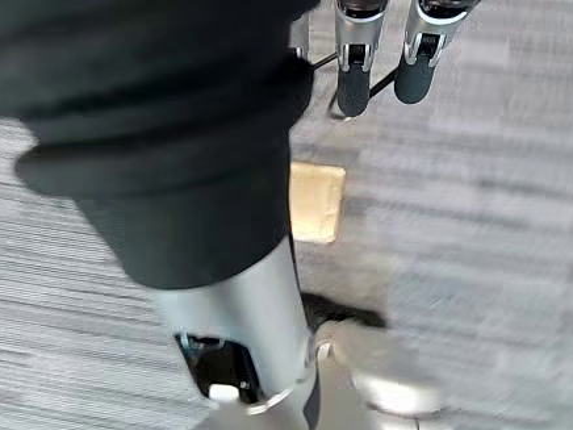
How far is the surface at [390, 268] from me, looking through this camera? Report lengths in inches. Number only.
23.6

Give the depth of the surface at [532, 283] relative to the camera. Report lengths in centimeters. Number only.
58.5

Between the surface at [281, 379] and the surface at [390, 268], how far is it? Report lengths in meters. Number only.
0.532

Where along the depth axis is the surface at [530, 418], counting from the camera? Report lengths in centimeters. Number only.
60.1

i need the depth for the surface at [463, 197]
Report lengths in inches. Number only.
23.0

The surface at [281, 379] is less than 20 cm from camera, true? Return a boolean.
True

